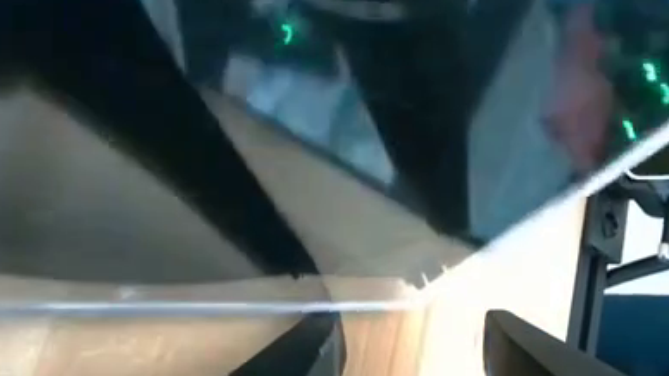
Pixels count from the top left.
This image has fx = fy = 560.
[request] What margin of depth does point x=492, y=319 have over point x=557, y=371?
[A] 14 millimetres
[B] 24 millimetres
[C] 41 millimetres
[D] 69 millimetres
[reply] B
